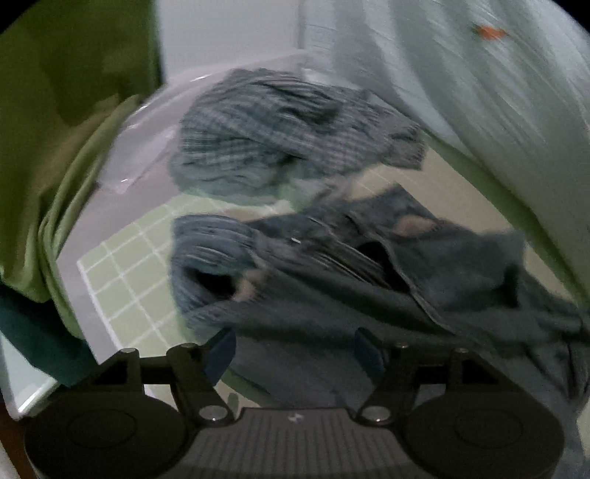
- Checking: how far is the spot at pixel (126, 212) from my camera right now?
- 11.5 inches
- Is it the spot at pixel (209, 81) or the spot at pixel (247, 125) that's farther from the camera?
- the spot at pixel (209, 81)
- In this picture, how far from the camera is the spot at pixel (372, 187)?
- 14.6 inches
